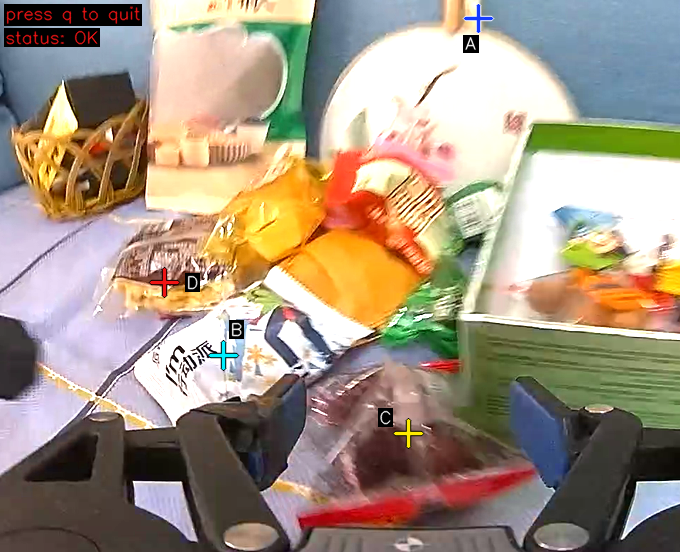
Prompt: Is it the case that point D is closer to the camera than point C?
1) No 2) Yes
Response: 1)

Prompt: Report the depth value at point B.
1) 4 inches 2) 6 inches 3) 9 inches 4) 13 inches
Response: 3)

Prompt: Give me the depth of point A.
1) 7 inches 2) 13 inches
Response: 2)

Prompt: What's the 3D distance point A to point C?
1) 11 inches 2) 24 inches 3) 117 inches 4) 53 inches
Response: 1)

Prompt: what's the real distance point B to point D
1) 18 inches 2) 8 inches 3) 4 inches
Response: 3)

